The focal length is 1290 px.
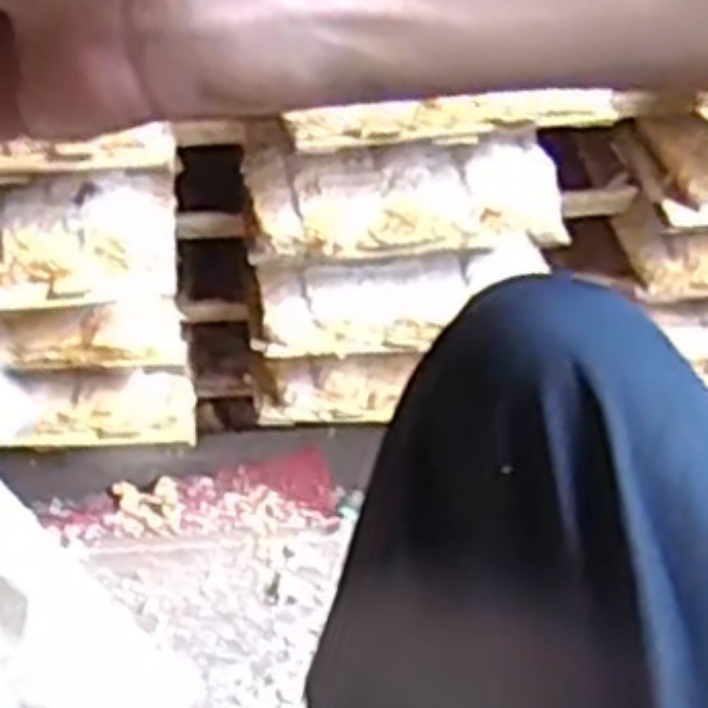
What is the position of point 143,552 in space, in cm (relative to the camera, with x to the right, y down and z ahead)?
(-17.2, 16.2, 102.8)

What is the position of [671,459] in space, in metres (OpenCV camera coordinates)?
(0.107, 0.037, 0.445)

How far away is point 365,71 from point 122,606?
2.492ft

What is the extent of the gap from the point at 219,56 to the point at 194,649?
747mm

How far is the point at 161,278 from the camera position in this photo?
88.2cm

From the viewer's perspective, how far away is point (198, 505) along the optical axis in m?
1.06

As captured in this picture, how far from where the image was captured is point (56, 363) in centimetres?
91.6

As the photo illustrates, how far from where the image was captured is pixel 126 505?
1058mm

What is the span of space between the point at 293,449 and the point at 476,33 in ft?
2.69

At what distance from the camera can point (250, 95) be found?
291 millimetres

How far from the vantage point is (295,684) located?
962 mm

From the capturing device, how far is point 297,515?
3.505 ft

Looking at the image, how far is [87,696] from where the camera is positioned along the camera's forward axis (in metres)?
0.89

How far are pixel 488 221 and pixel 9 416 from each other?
0.43m

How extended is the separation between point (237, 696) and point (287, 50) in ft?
2.43

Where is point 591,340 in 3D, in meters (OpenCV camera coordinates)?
(0.085, -0.004, 0.471)

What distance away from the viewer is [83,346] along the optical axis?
909mm

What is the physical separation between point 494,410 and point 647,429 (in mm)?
53
